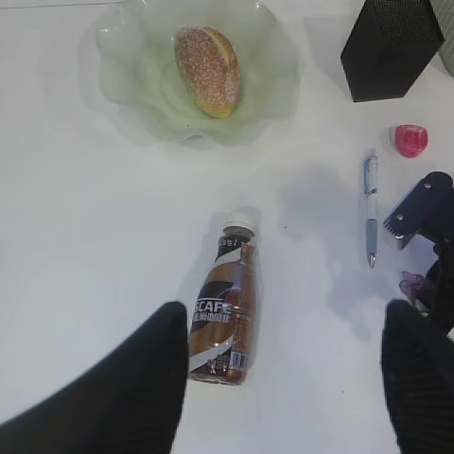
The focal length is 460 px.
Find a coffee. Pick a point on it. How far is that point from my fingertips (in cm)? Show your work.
Where the fingertips would meet: at (286, 334), depth ≈ 12.0 cm
Coffee: at (225, 313), depth ≈ 41.9 cm
Forward = object depth − fingertip depth = 41.9 − 12.0 = 29.9 cm
Right of the fingertips ≈ -4.9 cm
Down from the fingertips ≈ 6.0 cm
Distance = √(forward² + right² + down²) = √(29.9² + (-4.9)² + 6.0²) = 30.9 cm
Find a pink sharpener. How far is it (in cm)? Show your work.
Position in the image: (410, 141)
Edges: (411, 125), (411, 157)
Size in pixels = 157 − 125 = 32 px
Real size ≈ 4.0 cm
Distance = focal length × real size ÷ size in pixels = 460 × 4.0 ÷ 32 = 57.5 cm
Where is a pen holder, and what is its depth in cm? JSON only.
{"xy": [390, 43], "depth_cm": 49.5}
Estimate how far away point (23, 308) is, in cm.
44.4
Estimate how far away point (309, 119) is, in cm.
57.4
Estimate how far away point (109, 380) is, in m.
0.082
